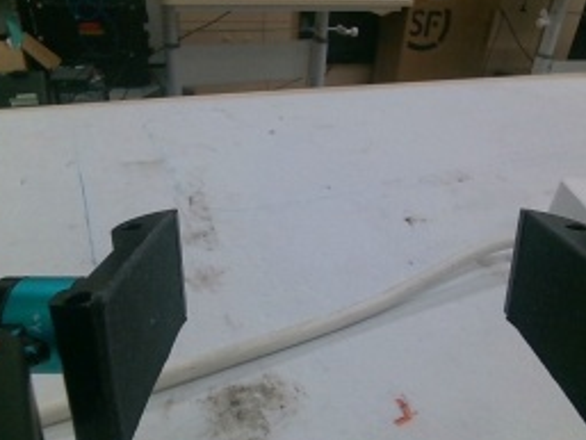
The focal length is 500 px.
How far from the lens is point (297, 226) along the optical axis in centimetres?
27.5

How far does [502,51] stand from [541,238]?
2965 mm

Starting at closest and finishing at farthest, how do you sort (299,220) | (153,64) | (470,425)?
1. (470,425)
2. (299,220)
3. (153,64)

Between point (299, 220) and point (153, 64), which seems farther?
point (153, 64)

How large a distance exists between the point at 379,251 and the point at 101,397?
201mm

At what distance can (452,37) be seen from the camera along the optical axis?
2.618 meters

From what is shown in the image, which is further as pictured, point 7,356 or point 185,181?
point 185,181

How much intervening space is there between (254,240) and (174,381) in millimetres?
100

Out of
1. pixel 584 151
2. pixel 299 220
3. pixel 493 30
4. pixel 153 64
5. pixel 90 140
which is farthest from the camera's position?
pixel 493 30

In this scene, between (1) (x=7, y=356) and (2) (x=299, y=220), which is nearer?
(1) (x=7, y=356)

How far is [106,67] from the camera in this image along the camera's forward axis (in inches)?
100.71

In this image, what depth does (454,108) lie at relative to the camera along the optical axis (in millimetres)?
484

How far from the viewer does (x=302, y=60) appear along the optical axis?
2.058 metres

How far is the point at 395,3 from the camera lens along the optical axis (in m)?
1.533

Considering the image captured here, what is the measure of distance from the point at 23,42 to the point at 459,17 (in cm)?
210.1

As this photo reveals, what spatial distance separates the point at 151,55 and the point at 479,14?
172.4cm

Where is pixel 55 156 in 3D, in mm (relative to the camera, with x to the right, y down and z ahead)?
(-160, -43, 338)

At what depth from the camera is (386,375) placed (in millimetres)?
186

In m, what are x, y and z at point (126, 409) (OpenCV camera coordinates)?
(-0.026, 0.029, 0.076)

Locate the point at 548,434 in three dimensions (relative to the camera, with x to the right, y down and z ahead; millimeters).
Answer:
(88, 74, 166)

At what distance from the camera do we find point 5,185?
29.9 centimetres

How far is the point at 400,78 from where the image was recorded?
2596mm
